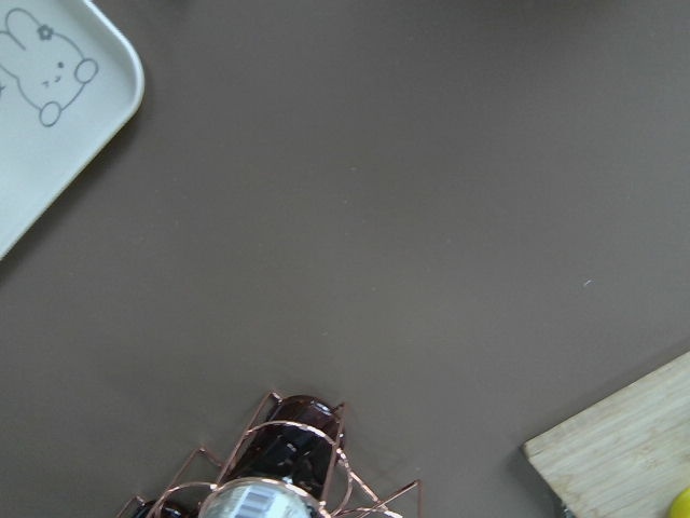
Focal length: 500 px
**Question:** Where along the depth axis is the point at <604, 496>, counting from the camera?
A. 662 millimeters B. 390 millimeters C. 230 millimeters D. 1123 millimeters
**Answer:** B.

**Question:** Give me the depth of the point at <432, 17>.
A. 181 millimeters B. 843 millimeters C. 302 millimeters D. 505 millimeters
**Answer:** C.

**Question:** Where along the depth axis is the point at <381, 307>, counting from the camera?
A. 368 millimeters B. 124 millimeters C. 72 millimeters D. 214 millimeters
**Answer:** A.

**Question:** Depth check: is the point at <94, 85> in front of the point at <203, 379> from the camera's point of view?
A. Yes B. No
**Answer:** A.

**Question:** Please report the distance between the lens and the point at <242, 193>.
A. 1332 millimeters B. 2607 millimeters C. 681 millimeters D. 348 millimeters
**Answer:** D.

